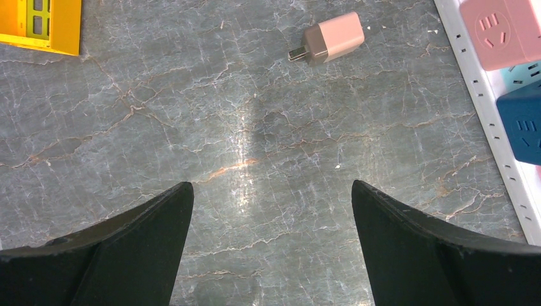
If the white power strip were picked up and set down at the small pink charger plug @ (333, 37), it would have traveled across the image to the left.
In this shot, the vertical image direction of the small pink charger plug with respect to the white power strip is up.
